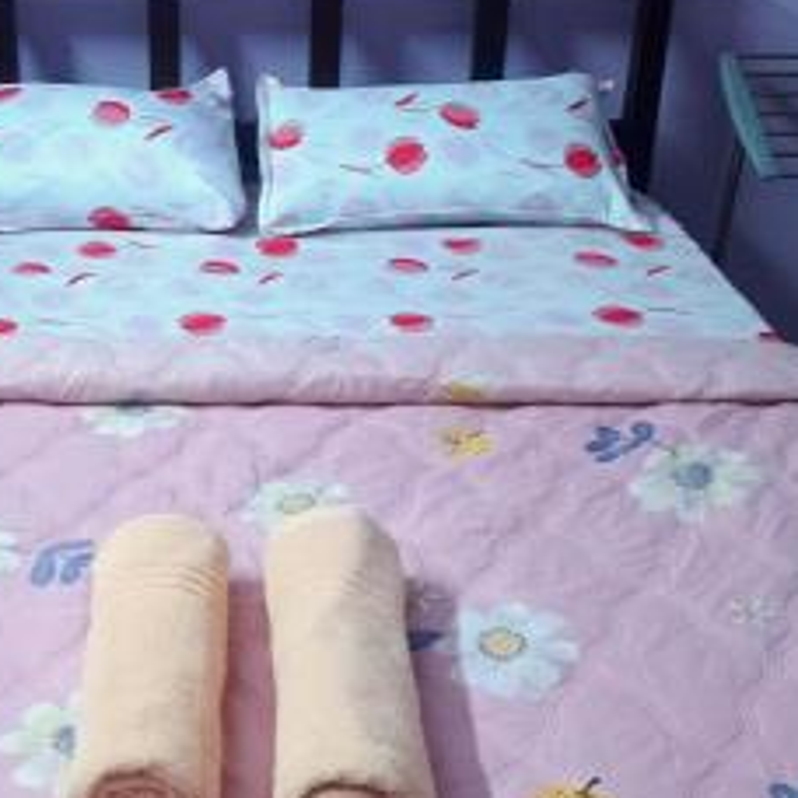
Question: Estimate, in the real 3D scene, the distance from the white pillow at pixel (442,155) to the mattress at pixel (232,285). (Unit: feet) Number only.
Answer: 1.5

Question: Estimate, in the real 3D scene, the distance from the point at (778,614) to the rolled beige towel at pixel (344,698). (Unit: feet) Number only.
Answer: 1.8

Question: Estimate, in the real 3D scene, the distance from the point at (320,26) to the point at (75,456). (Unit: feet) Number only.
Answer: 3.7

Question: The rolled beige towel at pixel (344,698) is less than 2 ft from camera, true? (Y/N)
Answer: N

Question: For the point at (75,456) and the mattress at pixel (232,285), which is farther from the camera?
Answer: mattress at pixel (232,285)

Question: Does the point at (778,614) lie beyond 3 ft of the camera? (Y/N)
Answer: Y

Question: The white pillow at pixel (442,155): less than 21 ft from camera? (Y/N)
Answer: Y

